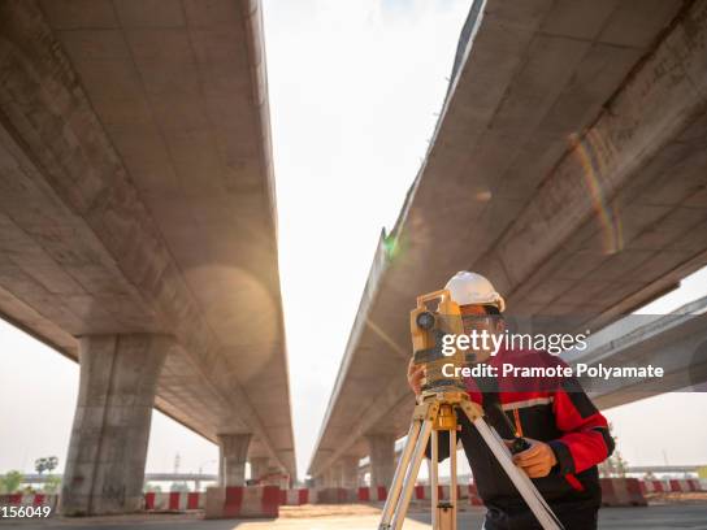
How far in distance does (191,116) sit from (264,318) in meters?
11.3

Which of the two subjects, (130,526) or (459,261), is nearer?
(130,526)

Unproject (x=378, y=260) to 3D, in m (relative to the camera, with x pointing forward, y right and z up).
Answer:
(15.86, 0.78, 0.14)

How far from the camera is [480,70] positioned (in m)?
8.46

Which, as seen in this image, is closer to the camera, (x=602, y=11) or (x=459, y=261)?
(x=602, y=11)

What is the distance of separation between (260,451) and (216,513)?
4915cm

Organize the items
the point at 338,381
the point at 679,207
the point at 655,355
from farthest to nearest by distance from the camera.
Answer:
the point at 338,381, the point at 655,355, the point at 679,207

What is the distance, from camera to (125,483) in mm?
15345

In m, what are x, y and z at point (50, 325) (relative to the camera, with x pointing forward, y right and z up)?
(19.58, -11.48, -2.29)

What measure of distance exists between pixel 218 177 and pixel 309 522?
30.5ft

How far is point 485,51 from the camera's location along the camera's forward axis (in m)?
8.07

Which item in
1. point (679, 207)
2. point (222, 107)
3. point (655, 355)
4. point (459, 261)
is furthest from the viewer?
point (655, 355)

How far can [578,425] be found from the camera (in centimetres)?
226

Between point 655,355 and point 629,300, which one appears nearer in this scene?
point 629,300

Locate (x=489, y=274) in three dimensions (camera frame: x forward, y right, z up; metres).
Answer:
(14.27, 3.76, -0.27)

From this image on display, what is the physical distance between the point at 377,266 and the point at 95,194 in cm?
838

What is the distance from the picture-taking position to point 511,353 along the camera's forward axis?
97.7 inches

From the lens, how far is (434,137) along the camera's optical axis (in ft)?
33.0

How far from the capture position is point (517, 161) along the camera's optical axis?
1073 cm

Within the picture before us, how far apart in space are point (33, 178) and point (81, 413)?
9770mm

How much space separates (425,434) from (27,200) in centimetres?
1029

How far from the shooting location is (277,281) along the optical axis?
641 inches

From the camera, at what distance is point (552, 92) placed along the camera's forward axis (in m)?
8.99
